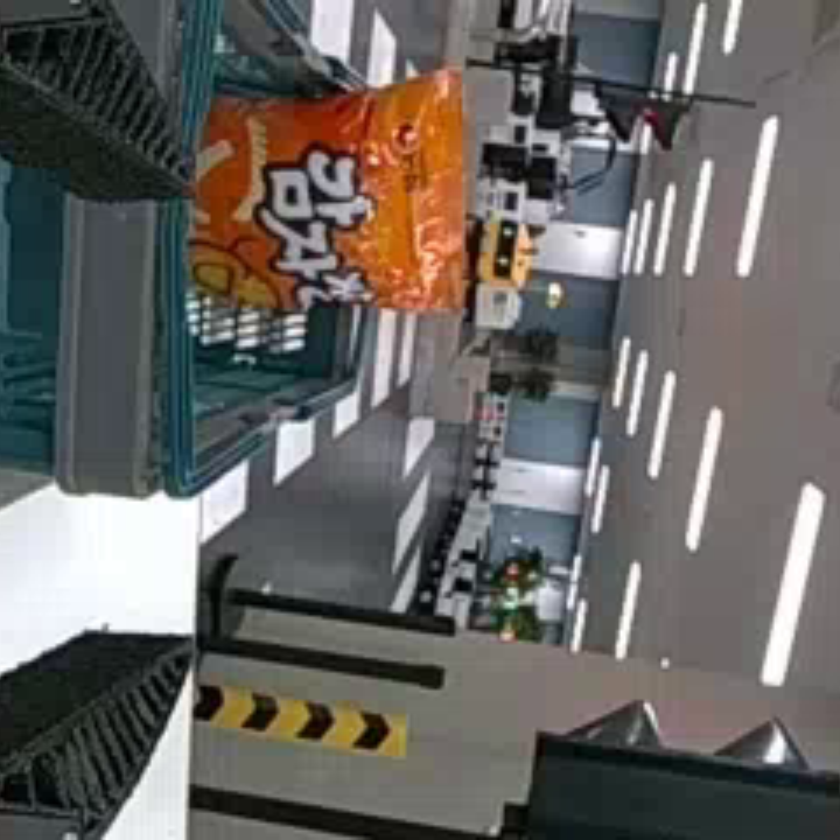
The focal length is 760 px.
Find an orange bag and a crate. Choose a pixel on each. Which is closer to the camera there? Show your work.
Orange bag: at (330, 215), depth ≈ 44.4 cm
Crate: at (47, 358), depth ≈ 28.1 cm
Depths: 28.1 < 44.4
Answer: crate
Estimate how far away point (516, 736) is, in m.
2.571
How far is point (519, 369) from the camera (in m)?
11.121
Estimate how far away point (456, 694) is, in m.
2.764
